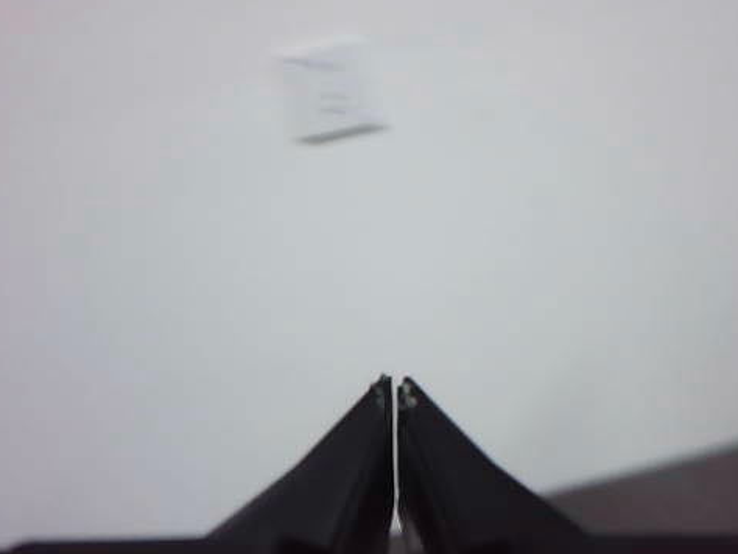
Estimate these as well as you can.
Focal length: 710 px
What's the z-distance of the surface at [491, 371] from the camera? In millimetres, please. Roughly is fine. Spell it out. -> eight hundred eleven millimetres
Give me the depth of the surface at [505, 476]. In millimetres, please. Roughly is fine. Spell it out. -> ninety-three millimetres
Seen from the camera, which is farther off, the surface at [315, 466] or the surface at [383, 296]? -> the surface at [383, 296]
